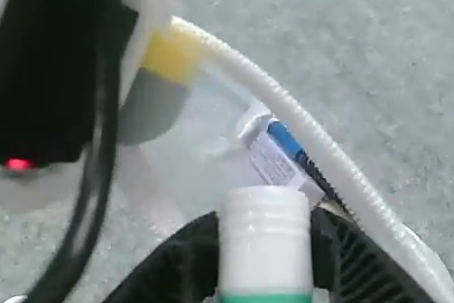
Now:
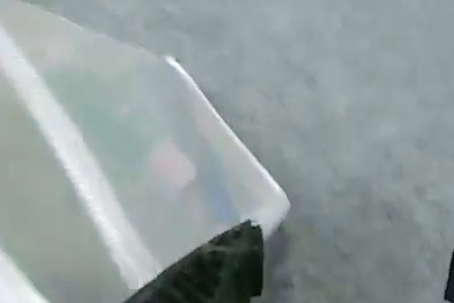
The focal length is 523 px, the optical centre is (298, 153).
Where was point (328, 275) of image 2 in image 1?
out of view
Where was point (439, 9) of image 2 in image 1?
out of view
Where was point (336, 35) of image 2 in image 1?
out of view
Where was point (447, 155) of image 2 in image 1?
out of view
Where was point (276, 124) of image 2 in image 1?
out of view
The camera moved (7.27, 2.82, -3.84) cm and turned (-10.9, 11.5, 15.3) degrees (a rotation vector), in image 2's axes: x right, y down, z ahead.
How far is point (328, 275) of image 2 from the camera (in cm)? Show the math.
Match in image 1: out of view, so can't triangulate
Depth by eye ~ 32.3 cm
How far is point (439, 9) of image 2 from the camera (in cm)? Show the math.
Match in image 1: out of view, so can't triangulate
Depth by eye ~ 40.4 cm
